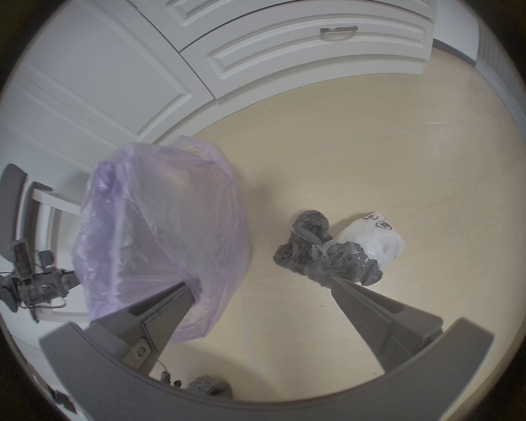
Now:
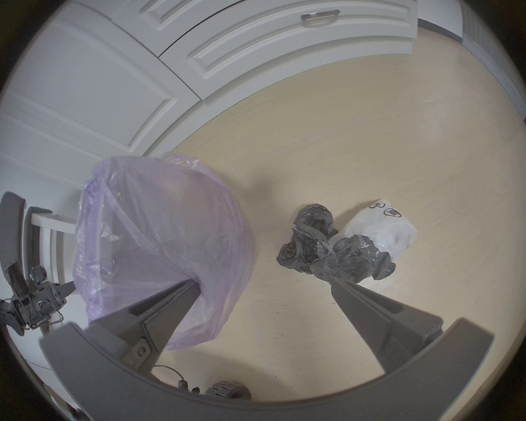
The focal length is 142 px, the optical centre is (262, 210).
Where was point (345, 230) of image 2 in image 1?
[339, 237]
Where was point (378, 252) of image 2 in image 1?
[367, 258]
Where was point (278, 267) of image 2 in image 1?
[273, 266]
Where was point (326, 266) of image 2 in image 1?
[319, 268]
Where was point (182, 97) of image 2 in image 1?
[196, 94]
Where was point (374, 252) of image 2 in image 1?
[363, 259]
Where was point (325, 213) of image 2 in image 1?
[322, 219]
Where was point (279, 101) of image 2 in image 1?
[289, 109]
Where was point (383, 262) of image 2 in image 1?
[371, 269]
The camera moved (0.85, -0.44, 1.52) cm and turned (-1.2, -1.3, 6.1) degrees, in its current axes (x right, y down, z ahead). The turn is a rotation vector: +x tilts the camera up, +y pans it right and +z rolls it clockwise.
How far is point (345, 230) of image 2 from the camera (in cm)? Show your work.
In image 1: (339, 237)
Lens distortion: too large to triangulate
Depth by eye ≈ 17.2 cm
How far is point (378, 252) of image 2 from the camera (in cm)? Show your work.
In image 1: (367, 258)
Lens distortion: too large to triangulate
Depth by eye ≈ 12.8 cm
